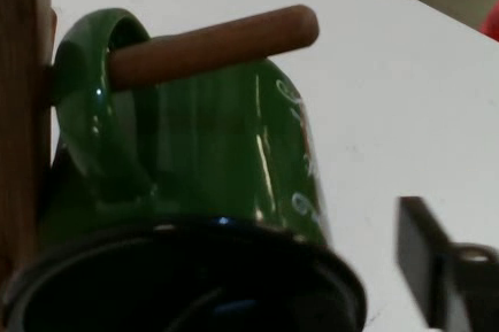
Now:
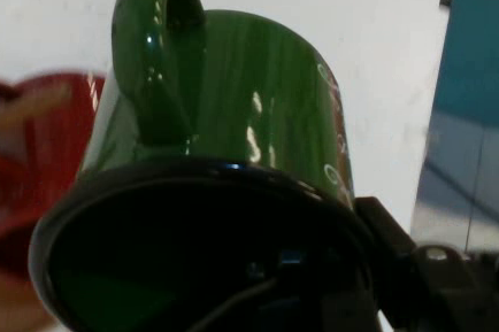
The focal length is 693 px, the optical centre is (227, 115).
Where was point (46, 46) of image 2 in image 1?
hidden
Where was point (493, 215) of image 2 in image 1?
out of view
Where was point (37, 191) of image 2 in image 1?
out of view
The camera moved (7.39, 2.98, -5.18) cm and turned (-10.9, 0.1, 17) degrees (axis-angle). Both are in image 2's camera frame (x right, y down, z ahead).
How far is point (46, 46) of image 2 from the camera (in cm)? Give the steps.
Same point in image 1: hidden, so can't triangulate
Depth by eye: about 52.1 cm
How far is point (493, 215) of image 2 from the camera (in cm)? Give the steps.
Same point in image 1: out of view, so can't triangulate
Depth by eye: about 110.0 cm
